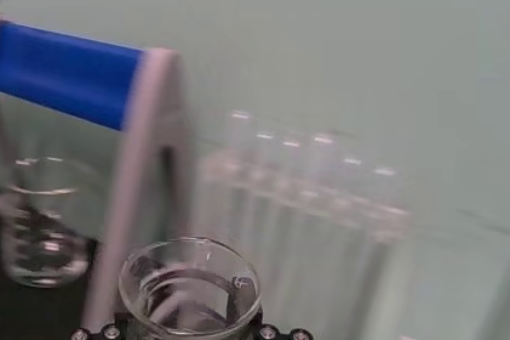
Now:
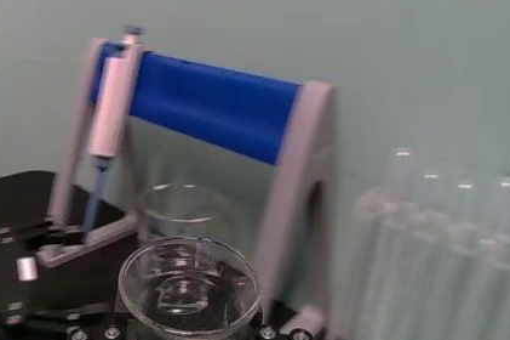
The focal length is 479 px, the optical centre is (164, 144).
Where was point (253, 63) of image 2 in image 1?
[114, 35]
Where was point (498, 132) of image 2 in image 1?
[321, 95]
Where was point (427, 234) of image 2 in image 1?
[259, 190]
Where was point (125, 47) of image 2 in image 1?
out of view
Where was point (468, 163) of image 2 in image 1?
[299, 124]
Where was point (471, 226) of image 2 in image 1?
[296, 180]
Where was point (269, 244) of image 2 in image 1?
[118, 208]
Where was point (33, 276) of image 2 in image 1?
out of view
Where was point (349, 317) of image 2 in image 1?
hidden
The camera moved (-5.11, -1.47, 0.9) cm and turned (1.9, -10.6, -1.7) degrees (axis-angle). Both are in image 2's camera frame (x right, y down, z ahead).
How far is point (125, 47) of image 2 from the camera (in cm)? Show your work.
In image 1: out of view, so can't triangulate
Depth ≈ 48.3 cm
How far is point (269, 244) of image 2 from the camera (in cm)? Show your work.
In image 1: (118, 208)
Lens distortion: small
Without the rotation = (118, 208) rotated by (-1.9, 10.6, 1.7) degrees = (205, 224)
Parallax in x = 205 − 269 = -64 px
Pixels from centre = 205 − 164 = 41 px
Depth = (focal length × move right − pixels from centre × move ahead) / parallax = (479 × (-5.11) − 41 × 0.9) / (-64) = (-2447.69 − 36.9) / (-64) = -2484.59 / (-64) = 38.8 cm
